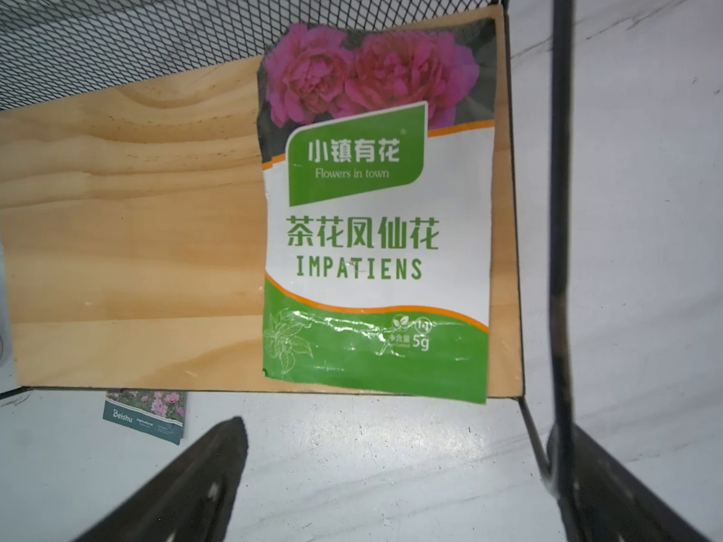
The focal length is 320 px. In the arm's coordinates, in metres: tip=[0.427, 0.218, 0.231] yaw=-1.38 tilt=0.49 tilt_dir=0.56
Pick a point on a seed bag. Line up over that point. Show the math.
Seed bag: at (377, 105)
Where the gripper would land: (419, 380)
Error right in the image ≈ -0.018 m
Error up in the image ≈ 0.110 m
Image right, in the arm's axes = (cos(yaw), sin(yaw)) = (cos(-1.38), sin(-1.38)) = (0.190, -0.982)
Image up, in the arm's axes = (-sin(yaw), cos(yaw)) = (0.982, 0.190)
Move = error right * image right + error up * image up = -0.018 * (0.190, -0.982) + 0.110 * (0.982, 0.190) = (0.105, 0.039) m
Goal = tip + move = (0.427, 0.218) + (0.105, 0.039) = (0.532, 0.257) m
Length of the move = sqrt(0.105^2 + 0.039^2) = 0.112 m
Lined up to begin with (within 0.02 m)? 0.112 >= 0.02, so no
